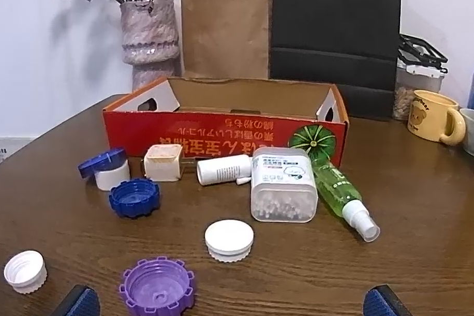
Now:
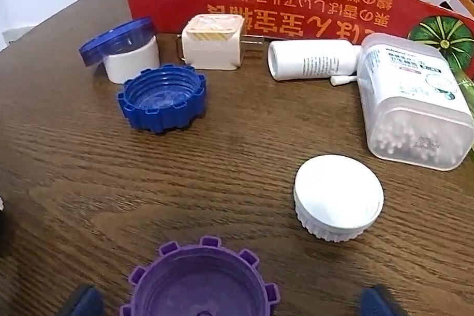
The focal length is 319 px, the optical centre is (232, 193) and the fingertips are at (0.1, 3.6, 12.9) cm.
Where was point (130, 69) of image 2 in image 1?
[113, 181]
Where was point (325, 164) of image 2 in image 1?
[221, 224]
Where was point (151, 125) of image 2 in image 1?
[129, 213]
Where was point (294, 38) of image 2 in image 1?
[214, 156]
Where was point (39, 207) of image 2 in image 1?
[63, 257]
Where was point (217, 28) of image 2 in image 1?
[165, 154]
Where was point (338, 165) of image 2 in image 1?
[228, 224]
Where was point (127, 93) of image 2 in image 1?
[113, 195]
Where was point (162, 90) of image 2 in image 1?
[133, 194]
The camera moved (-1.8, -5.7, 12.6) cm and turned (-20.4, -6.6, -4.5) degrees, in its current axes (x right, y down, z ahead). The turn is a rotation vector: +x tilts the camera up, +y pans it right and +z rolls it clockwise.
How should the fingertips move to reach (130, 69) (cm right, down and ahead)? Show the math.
Same point in image 1: (113, 181)
Lens distortion: large, but it has little effect on this depth
With the camera's turn undone = (113, 181) rotated by (20.4, 6.6, 4.5) degrees = (151, 55)
Parallax in x = 151 - 130 = 21 px
Pixels from centre = 151 - 232 = -81 px
Depth = (focal length * move right - pixels from centre * move ahead) / parallax = (319 * (-1.8) - (-81) * 12.6) / 21 = (-574.2 - (-1020.6)) / 21 = 446.4 / 21 = 21.3 cm
Right of the camera: about -7.4 cm
Down from the camera: about -9.1 cm
From the fingertips = (right, down, depth) - fingertips = (-7.4, -9.1, 21.3) - (0.1, 3.6, 12.9) = (-7.5, -12.7, 8.4) cm
Between the fingers? no
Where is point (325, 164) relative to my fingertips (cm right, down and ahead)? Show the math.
Same point in image 1: (221, 224)
Lens distortion: small
With the camera's turn undone = (221, 224) rotated by (20.4, 6.6, 4.5) degrees = (261, 109)
Parallax in x = 261 - 325 = -64 px
Pixels from centre = 261 - 232 = 29 px
Depth = (focal length * move right - pixels from centre * move ahead) / parallax = (319 * (-1.8) - 29 * 12.6) / (-64) = (-574.2 - 365.4) / (-64) = -939.6 / (-64) = 14.7 cm
Right of the camera = (x - centre x) * depth / focal length = (325 - 232) * 14.7 / 319 = 4.3 cm
Down from the camera = (y - centre y) * depth / focal length = (164 - 193) * 14.7 / 319 = -1.3 cm
From the fingertips = (right, down, depth) - fingertips = (4.3, -1.3, 14.7) - (0.1, 3.6, 12.9) = (4.2, -4.9, 1.8) cm
Between the fingers? no
